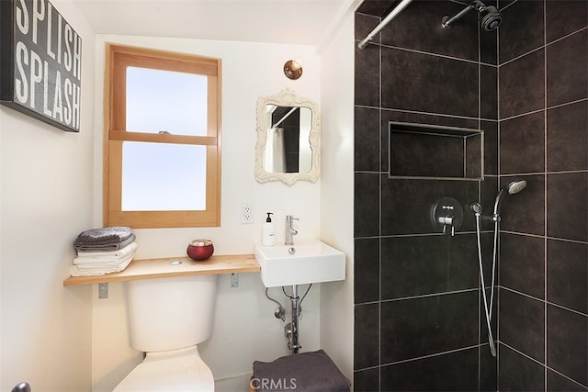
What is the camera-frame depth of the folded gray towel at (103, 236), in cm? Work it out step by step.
Edge pixels: (75, 238), (132, 232)
Actual span across the line of sight ≈ 28.2 cm
Span in the image = √((132 − 75)² + (238 − 232)²) = 57 px
Focal length ≈ 270 px
Distance = focal length × actual span ÷ span in the image = 270 × 28.2 ÷ 57 = 133.6 cm
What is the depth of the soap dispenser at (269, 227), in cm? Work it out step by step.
Edge pixels: (268, 212), (268, 246)
Actual span across the line of sight ≈ 21.4 cm
Span in the image = 246 − 212 = 34 px
Distance = focal length × actual span ÷ span in the image = 270 × 21.4 ÷ 34 = 169.9 cm
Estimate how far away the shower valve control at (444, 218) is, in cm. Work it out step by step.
Edge pixels: (451, 197), (451, 235)
Actual span across the line of sight ≈ 21.8 cm
Span in the image = 235 − 197 = 38 px
Distance = focal length × actual span ÷ span in the image = 270 × 21.8 ÷ 38 = 154.9 cm
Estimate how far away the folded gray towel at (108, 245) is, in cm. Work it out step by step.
Edge pixels: (75, 250), (135, 240)
Actual span across the line of sight ≈ 29.5 cm
Span in the image = √((135 − 75)² + (250 − 240)²) = 61 px
Distance = focal length × actual span ÷ span in the image = 270 × 29.5 ÷ 61 = 130.6 cm
